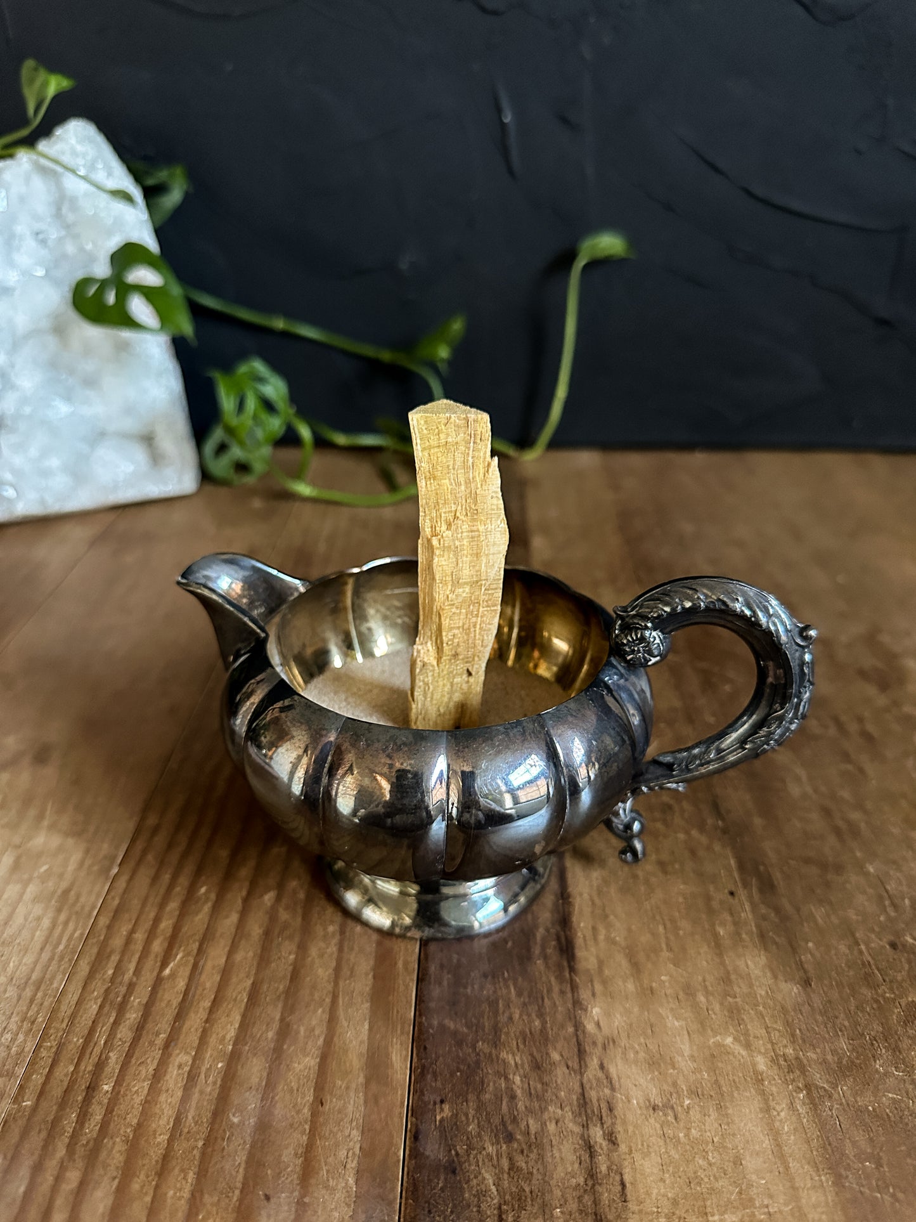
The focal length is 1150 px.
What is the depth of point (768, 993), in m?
0.293
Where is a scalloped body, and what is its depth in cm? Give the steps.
Location: (436, 776)
Endpoints: (246, 772), (631, 776)
Size in the image = √((631 − 246)² + (776 − 772)²) = 385 px
True size ≈ 9.1 cm
Depth = focal length × true size ÷ size in the image = 1150 × 9.1 ÷ 385 = 27.2 cm
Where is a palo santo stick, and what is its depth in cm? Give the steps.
Location: (454, 562)
Endpoints: (449, 728), (459, 403)
Size in the image = √((459 − 449)² + (728 − 403)²) = 325 px
True size ≈ 8.2 cm
Depth = focal length × true size ÷ size in the image = 1150 × 8.2 ÷ 325 = 29.0 cm
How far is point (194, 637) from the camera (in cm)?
43.2
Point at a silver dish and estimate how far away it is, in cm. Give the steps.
Location: (482, 779)
Endpoints: (227, 744), (804, 710)
Size in the image = √((804 − 227)² + (744 − 710)²) = 578 px
True size ≈ 14.2 cm
Depth = focal length × true size ÷ size in the image = 1150 × 14.2 ÷ 578 = 28.3 cm
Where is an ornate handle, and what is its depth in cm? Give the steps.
Location: (765, 702)
Endpoints: (635, 860), (750, 586)
Size in the image = √((750 − 635)² + (860 − 586)²) = 297 px
True size ≈ 7.3 cm
Depth = focal length × true size ÷ size in the image = 1150 × 7.3 ÷ 297 = 28.3 cm
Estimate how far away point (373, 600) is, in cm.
34.9
